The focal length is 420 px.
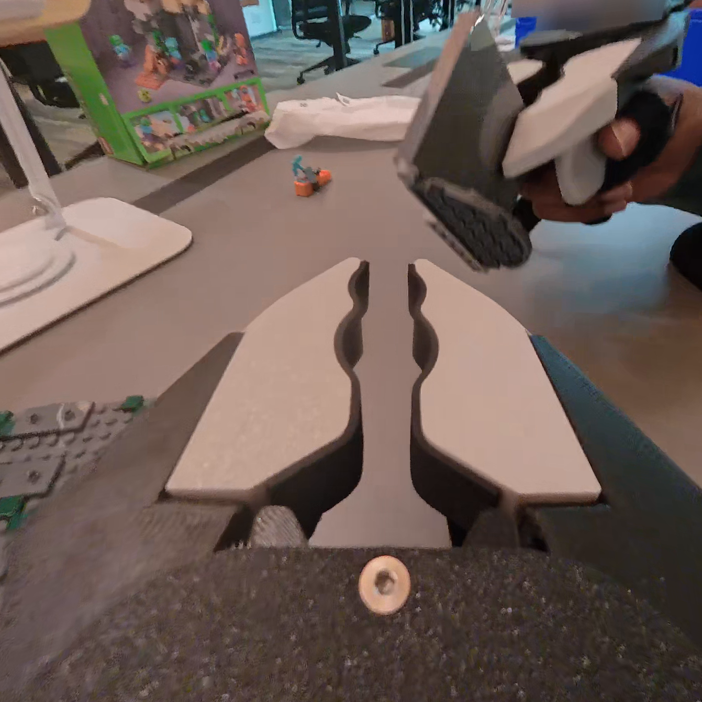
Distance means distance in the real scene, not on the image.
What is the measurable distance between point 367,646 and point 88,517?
43mm

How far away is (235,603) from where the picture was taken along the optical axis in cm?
5.3

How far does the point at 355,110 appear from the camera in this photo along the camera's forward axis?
567 mm

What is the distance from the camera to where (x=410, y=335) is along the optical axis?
252 millimetres

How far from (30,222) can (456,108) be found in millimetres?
416

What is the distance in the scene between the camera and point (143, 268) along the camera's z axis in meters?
0.329

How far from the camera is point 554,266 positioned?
282 millimetres

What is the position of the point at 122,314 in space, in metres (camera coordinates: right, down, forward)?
(-0.149, -0.028, 0.298)

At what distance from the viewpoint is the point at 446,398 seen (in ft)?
0.261

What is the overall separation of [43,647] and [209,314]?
0.809 ft

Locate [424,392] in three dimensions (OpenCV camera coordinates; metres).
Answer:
(0.015, 0.007, 0.081)

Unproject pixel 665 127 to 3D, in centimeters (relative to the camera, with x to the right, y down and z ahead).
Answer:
(13.6, -9.6, 15.6)

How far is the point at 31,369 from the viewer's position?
0.891 ft

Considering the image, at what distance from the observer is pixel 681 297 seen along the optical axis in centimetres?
24.6

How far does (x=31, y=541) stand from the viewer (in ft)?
0.624
